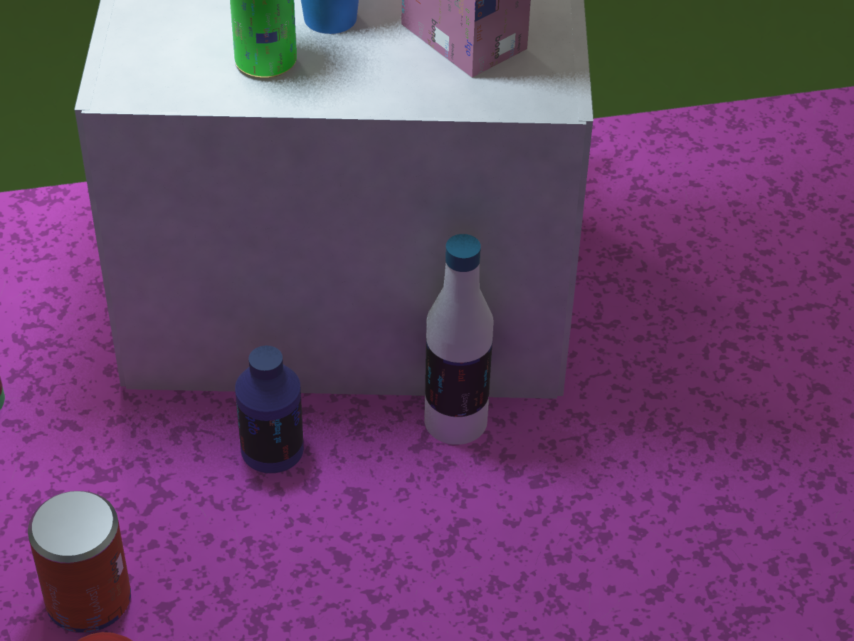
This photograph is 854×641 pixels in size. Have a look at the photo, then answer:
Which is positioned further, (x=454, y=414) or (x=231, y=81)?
(x=454, y=414)

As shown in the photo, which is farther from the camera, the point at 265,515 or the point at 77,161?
the point at 77,161

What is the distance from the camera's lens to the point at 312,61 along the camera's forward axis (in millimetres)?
1506

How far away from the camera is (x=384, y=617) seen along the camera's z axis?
1528 mm

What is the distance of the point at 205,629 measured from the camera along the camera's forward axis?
59.69 inches

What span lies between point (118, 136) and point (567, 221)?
391 mm

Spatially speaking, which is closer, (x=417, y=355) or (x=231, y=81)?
(x=231, y=81)

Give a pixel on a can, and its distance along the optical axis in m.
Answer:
(80, 560), 1.434 m

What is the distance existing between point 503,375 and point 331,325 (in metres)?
0.174

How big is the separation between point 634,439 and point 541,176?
0.308m

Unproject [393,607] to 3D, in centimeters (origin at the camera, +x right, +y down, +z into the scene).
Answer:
(-2.9, 25.0, 153.4)

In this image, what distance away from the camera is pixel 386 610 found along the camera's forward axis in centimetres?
153.2

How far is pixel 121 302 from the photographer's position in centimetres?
161.6

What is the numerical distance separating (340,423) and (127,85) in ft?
1.291

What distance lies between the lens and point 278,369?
1.561 metres

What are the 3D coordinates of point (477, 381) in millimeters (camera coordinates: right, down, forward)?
(46, 55, 1605)

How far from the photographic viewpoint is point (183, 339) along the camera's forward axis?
1651 millimetres

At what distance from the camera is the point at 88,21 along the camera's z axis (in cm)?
345.4
